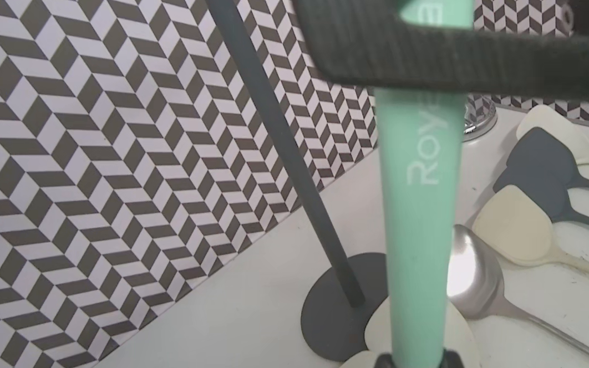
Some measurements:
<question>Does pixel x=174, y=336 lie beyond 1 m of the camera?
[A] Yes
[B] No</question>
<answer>B</answer>
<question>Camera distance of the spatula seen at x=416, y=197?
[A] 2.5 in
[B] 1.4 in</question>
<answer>A</answer>
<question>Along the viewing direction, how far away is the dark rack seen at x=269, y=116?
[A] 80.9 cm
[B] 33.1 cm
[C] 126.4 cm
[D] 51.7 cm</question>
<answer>B</answer>
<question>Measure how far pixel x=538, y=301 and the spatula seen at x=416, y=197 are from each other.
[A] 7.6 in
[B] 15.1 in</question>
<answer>B</answer>
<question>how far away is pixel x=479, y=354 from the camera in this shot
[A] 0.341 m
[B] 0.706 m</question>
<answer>A</answer>
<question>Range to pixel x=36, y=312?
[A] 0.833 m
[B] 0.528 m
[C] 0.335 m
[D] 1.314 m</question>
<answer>B</answer>
